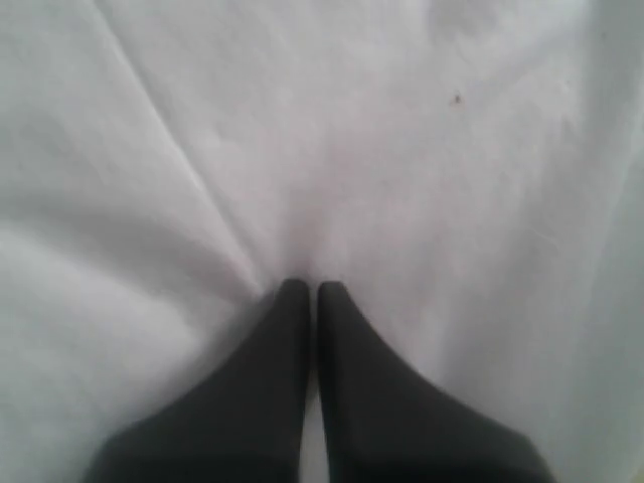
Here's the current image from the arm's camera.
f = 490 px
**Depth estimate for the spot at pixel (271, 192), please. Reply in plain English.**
About 120 mm from the camera.

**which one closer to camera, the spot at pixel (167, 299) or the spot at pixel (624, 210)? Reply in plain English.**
The nearer one is the spot at pixel (167, 299).

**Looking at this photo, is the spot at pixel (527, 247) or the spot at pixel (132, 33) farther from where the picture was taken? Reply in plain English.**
The spot at pixel (527, 247) is the farther one.

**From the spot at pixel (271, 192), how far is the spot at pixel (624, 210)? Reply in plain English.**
118 mm

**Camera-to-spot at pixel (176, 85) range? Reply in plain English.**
About 111 mm from the camera.

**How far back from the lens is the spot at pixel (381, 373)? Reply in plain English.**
The spot at pixel (381, 373) sits about 78 mm away.

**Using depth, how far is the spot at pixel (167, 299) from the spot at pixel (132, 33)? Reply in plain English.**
Approximately 58 mm.

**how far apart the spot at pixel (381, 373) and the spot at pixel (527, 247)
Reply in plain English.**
About 88 mm apart.

